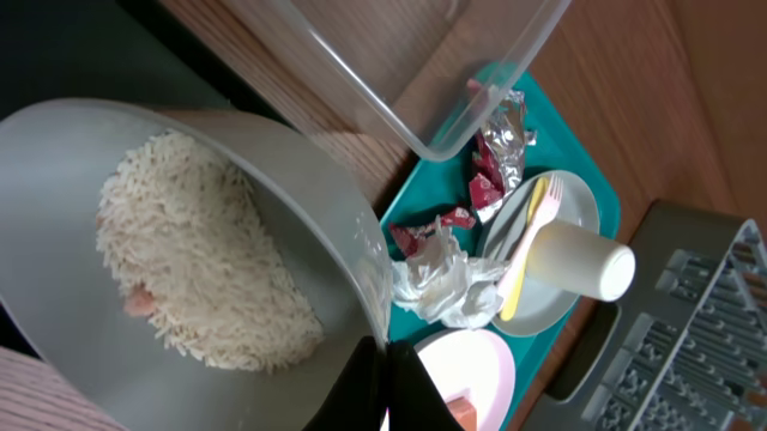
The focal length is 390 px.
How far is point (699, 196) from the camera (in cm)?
61.0
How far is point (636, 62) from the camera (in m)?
0.46
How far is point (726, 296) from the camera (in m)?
0.63
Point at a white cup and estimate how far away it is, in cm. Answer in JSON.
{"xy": [579, 261], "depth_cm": 37.8}
